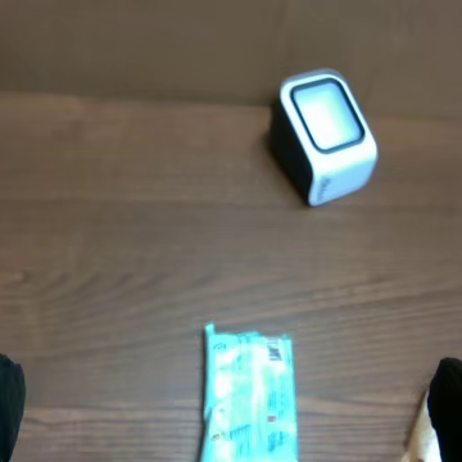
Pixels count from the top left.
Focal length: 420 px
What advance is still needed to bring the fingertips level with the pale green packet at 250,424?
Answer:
Still 15.6 centimetres.
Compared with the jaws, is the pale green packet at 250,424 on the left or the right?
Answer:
Right!
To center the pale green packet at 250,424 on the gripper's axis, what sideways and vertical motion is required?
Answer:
It's 2.7 centimetres right and 20.7 centimetres down in the gripper's frame.
